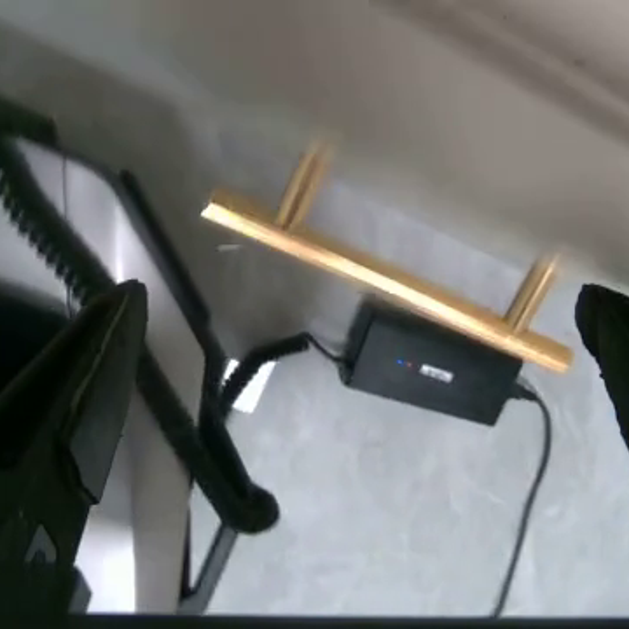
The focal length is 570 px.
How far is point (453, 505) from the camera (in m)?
0.890
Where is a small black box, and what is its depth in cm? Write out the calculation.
Position in the image: (441, 364)
Opposite edges: (348, 338), (510, 395)
Span in pixels = sqrt((510 - 348)^2 + (395 - 338)^2) = 172 px
Real span: about 24.1 cm
Distance from the camera = focal length * real span / span in pixels = 570 * 24.1 / 172 = 79.9 cm
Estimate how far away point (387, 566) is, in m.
0.932
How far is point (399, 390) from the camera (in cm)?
75.5
